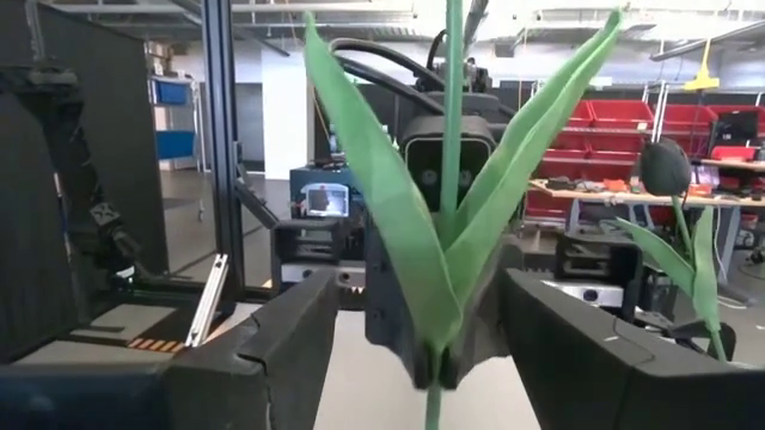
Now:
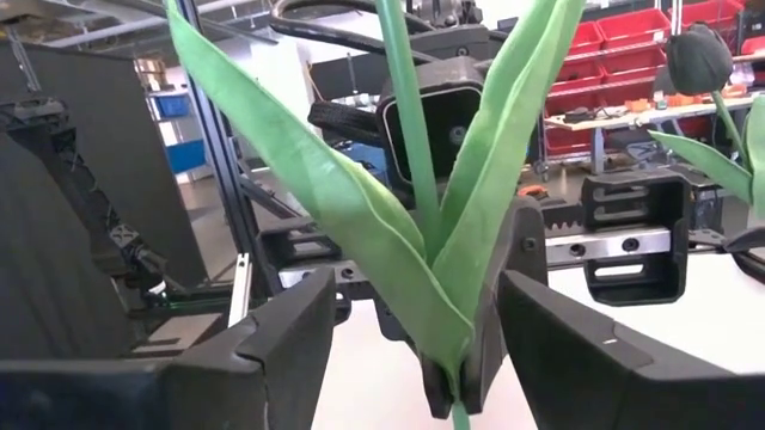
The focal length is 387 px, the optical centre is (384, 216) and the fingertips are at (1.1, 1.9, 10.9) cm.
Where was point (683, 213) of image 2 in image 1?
[635, 275]
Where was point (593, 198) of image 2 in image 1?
[565, 253]
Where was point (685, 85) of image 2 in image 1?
[651, 185]
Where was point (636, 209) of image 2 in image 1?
[599, 269]
